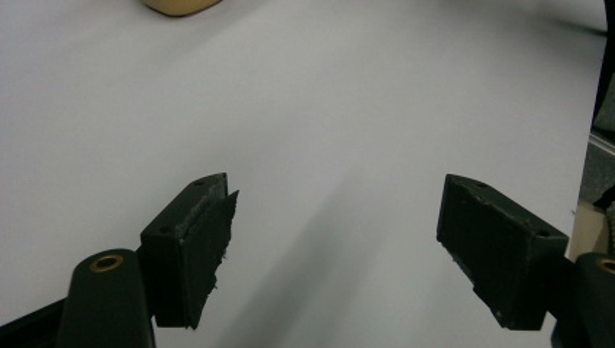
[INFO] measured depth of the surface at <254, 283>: 6 inches
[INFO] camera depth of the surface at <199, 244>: 3 inches
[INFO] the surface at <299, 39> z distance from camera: 10 inches
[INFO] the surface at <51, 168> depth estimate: 7 inches
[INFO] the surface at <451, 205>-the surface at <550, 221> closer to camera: the surface at <451, 205>
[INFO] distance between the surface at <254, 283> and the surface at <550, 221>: 8 inches
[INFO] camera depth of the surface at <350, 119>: 9 inches
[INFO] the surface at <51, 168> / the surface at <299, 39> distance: 7 inches
